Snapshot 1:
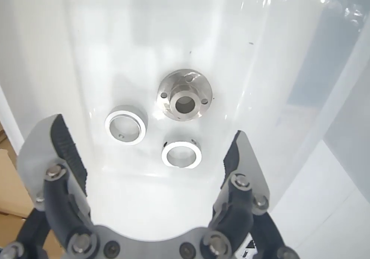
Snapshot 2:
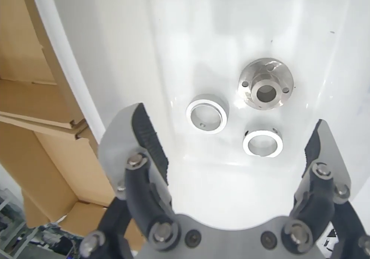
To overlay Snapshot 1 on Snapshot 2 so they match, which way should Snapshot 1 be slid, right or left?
right

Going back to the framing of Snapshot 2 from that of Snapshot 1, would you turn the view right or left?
left

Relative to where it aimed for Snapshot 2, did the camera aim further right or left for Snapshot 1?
right

